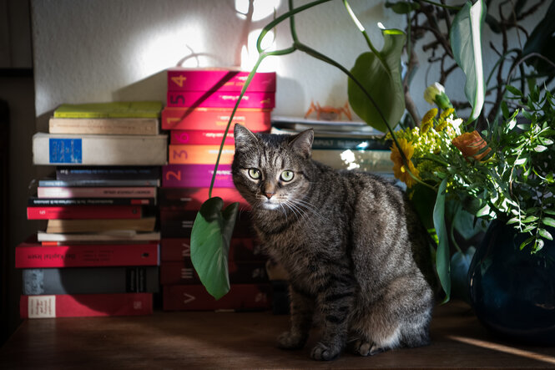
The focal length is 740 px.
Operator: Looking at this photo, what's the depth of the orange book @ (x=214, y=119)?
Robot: 1.219 m from the camera.
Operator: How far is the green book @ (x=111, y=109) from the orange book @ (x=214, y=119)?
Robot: I get 0.173 m.
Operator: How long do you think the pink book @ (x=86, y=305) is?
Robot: I'd guess 0.211 m.
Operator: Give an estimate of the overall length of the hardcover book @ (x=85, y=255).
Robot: That's around 0.226 m.
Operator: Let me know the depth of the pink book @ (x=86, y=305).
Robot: Maybe 1.185 m.
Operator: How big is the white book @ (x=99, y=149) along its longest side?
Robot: About 0.214 m, I think.
